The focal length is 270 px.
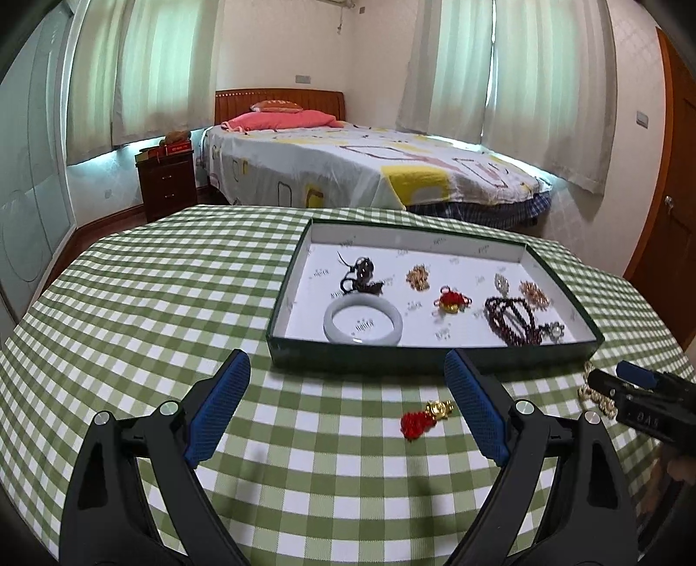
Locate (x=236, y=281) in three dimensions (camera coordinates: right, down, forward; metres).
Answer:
(-0.126, -0.001, 0.283)

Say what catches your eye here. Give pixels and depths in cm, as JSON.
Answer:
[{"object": "tray", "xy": [435, 354], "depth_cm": 17.9}]

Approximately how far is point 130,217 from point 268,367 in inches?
95.79

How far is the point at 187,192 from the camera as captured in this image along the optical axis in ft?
5.660

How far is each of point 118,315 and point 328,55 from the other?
3058 millimetres

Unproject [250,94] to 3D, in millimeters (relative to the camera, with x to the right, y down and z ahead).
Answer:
(-877, -1675, 1865)

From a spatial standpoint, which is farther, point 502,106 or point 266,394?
point 502,106

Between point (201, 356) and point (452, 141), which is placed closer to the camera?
point (201, 356)

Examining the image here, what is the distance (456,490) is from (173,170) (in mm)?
2200

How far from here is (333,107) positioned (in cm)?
242.7

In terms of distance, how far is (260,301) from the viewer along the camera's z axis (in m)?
0.258

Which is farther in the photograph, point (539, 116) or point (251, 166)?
point (539, 116)

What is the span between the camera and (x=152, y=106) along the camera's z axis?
1.363 m

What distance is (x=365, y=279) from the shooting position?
289 mm

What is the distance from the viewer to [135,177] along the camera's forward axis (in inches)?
63.45

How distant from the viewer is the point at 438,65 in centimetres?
142.0

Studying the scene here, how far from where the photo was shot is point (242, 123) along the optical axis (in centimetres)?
166.0

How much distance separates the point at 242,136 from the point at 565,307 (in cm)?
158.2
